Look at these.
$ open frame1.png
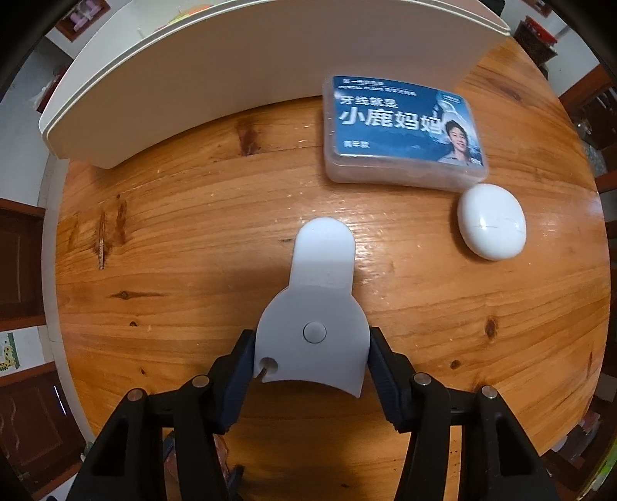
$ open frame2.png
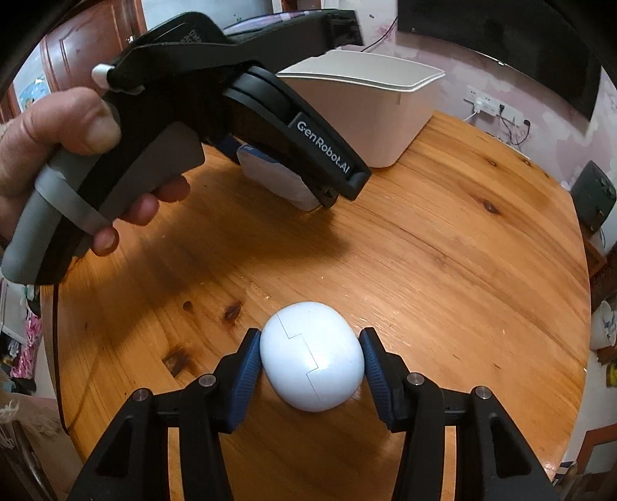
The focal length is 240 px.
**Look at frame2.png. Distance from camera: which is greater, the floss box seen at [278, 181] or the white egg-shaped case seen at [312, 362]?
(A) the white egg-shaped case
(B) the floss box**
B

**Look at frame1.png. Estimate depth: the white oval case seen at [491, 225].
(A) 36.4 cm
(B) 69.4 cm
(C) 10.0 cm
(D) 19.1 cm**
C

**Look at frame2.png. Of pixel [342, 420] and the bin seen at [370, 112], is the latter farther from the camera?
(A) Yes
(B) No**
A

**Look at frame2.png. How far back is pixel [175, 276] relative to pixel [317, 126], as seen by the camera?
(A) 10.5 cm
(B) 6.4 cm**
B

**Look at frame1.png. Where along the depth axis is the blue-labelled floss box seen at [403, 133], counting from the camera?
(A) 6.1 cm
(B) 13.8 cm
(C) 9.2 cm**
C

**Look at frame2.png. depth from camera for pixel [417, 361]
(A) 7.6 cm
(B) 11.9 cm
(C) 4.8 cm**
B

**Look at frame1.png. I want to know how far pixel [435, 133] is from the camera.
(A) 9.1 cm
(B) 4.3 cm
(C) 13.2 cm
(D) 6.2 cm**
A

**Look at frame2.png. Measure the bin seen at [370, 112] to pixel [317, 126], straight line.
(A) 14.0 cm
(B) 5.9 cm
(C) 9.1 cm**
C

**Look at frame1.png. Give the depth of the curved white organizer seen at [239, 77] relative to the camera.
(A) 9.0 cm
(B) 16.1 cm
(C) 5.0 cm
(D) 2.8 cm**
A

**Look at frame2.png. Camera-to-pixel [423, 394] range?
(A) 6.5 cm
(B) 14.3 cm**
A

